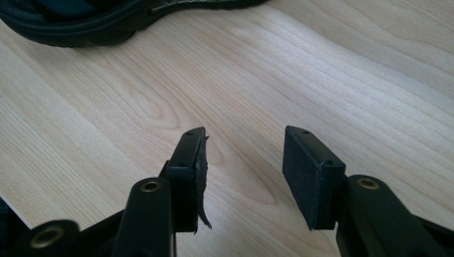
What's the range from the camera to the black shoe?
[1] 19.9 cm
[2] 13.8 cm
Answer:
2
